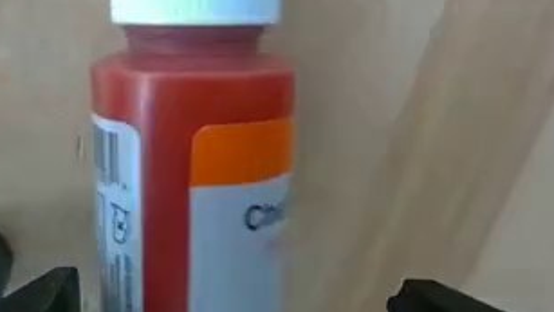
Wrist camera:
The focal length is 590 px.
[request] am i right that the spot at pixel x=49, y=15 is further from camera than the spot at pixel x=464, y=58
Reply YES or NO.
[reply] NO
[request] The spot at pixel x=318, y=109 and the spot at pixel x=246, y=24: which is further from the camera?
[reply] the spot at pixel x=318, y=109
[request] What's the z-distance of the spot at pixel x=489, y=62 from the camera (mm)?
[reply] 134 mm
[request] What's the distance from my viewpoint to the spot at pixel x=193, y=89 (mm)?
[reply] 85 mm
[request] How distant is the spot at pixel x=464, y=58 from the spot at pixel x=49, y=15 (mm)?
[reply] 86 mm
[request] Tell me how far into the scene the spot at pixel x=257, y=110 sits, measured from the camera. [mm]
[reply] 90 mm
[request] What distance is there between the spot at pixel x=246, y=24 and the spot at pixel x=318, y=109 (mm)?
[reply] 41 mm
